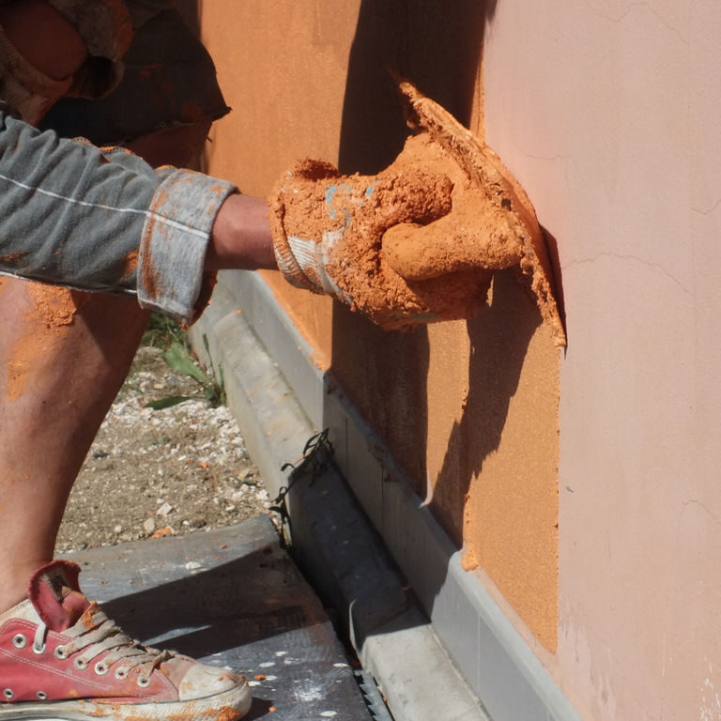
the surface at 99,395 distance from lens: 1732 mm
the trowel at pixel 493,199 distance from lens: 1334 mm
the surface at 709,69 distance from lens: 1126 mm
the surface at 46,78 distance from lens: 1601 mm
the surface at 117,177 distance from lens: 1460 mm
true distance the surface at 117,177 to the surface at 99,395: 340 mm
